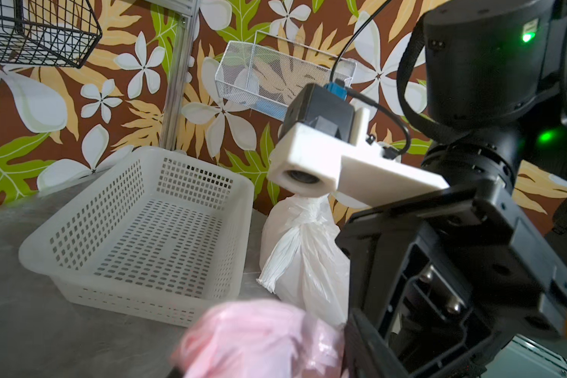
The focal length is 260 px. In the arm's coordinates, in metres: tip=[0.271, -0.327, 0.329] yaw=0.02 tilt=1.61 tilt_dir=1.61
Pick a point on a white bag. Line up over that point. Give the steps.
White bag: pixel (303, 263)
Going straight down, the gripper lands at: (285, 325)
Offset right in the image ≈ 0.111 m
Offset up in the image ≈ 0.295 m
Image right, in the arm's axes = (cos(yaw), sin(yaw)) = (cos(0.02), sin(0.02)) = (1.000, 0.020)
Image up, in the arm's axes = (-sin(yaw), cos(yaw)) = (-0.020, 1.000)
Move = offset right × image right + offset up × image up = 0.111 × (1.000, 0.020) + 0.295 × (-0.020, 1.000) = (0.105, 0.297) m
New position = tip + move = (0.271, -0.327) + (0.105, 0.297) = (0.376, -0.030) m
Distance to move = √(0.105² + 0.297²) = 0.315 m
Lined up to begin with (within 0.02 m)? 0.315 ≥ 0.02, so no
